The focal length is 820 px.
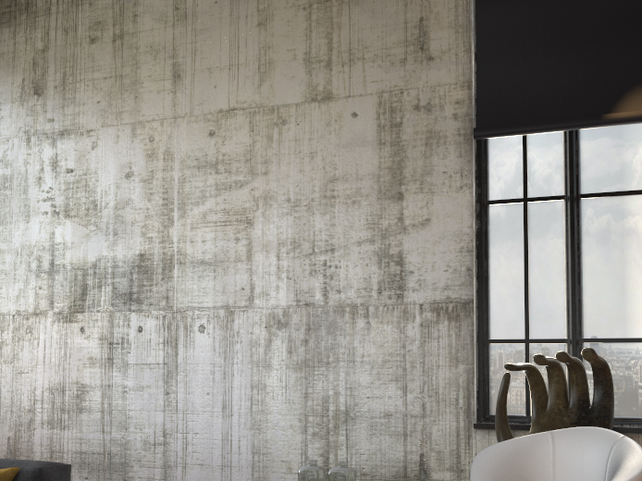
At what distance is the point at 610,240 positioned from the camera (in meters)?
5.76

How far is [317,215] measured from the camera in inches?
257

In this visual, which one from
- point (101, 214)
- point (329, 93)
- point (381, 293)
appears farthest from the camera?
point (101, 214)

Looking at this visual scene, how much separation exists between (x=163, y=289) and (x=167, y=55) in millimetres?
2036

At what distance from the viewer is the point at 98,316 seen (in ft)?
23.6

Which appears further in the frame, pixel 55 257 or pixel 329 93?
pixel 55 257

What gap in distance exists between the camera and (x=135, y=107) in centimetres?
737

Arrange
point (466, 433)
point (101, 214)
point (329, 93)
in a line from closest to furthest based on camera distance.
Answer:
1. point (466, 433)
2. point (329, 93)
3. point (101, 214)

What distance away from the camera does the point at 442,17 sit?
6.40 metres

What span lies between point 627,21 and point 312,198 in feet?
8.62

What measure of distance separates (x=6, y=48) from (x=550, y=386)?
596cm

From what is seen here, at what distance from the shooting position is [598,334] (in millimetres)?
5680

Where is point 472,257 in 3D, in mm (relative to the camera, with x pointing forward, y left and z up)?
(6006, -1111, -126)

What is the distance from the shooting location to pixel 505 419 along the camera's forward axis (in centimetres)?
519

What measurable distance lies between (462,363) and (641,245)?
1492mm

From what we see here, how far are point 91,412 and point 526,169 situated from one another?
4163 mm

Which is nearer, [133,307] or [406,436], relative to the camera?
[406,436]

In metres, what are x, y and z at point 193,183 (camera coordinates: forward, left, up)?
(7.02, 1.07, 0.47)

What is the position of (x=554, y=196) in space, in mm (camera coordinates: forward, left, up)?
(5950, -1695, 317)

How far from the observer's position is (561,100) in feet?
19.4

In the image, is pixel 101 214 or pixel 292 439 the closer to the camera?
pixel 292 439

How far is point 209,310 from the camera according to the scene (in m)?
6.77

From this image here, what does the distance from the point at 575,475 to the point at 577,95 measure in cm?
279
